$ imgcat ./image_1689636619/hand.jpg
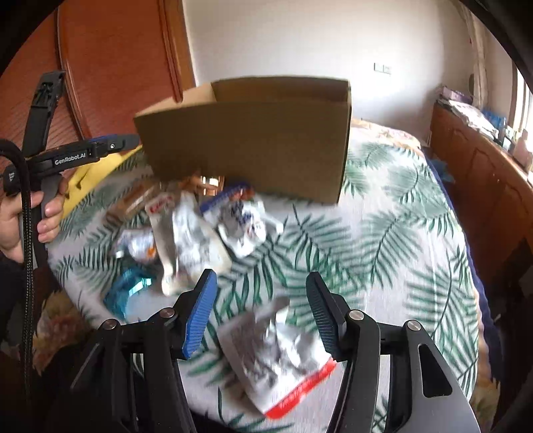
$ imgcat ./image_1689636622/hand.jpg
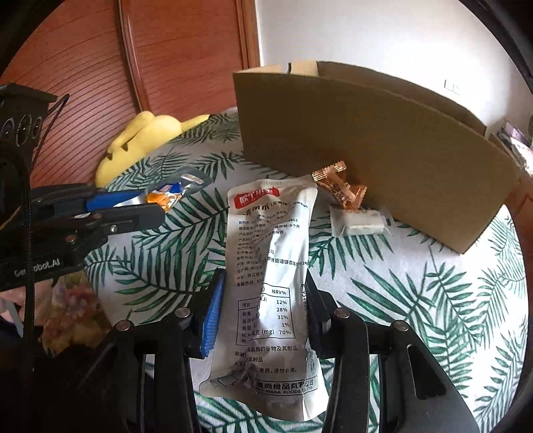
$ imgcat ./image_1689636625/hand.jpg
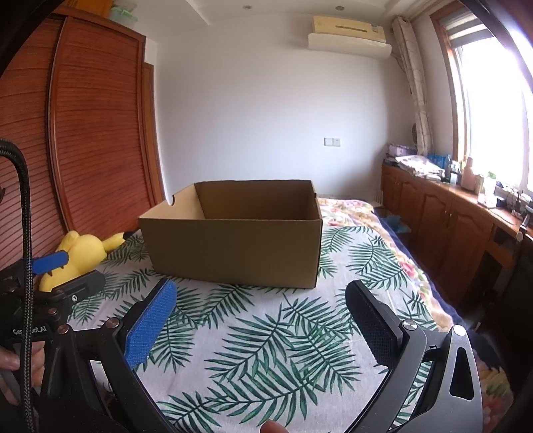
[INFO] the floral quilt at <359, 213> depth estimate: 1189 mm
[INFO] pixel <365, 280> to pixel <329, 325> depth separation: 71 mm
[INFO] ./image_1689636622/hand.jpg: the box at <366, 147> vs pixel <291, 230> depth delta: 40 mm
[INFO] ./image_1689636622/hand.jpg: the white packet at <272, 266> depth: 96 mm
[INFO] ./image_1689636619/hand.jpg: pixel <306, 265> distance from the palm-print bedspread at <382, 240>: 91 mm
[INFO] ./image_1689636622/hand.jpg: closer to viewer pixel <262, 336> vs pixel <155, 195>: pixel <262, 336>
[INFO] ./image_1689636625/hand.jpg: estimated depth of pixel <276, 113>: 1851 mm
